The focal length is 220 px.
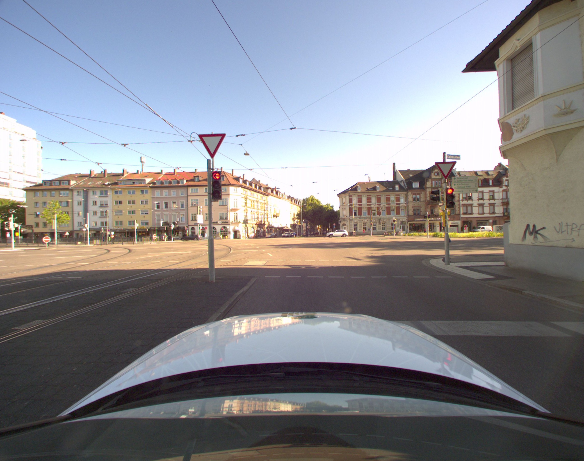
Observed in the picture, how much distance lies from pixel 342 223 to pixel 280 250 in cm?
4547

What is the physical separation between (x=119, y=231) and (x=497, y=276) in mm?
72488

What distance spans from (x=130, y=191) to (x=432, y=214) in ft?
260

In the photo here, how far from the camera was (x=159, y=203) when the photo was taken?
58374 millimetres

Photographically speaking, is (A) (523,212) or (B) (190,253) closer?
(A) (523,212)

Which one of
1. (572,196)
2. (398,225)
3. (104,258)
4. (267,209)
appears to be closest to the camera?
(572,196)

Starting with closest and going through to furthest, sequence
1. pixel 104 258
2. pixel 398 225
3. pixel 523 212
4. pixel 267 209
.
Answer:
pixel 523 212 → pixel 104 258 → pixel 398 225 → pixel 267 209

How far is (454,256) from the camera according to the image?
1110 cm

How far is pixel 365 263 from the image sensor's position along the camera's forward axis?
965 centimetres

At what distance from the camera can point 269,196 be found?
7735 cm

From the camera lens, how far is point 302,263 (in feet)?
31.4

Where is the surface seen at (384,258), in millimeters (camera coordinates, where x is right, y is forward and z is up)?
(4546, 11183, -1483)

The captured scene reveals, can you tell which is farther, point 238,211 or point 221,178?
point 238,211

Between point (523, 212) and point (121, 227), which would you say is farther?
point (121, 227)

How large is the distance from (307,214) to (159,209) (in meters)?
41.2

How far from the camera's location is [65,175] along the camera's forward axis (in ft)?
213

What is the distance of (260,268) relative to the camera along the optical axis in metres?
8.35

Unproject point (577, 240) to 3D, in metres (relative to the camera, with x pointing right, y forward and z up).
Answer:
(7.38, 5.73, -0.30)

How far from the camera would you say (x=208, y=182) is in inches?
248

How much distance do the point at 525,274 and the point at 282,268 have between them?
762 cm

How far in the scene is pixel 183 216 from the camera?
5850cm

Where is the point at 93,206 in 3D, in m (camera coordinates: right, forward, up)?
(-54.24, 58.62, 5.99)

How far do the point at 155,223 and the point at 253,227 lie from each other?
1022 inches
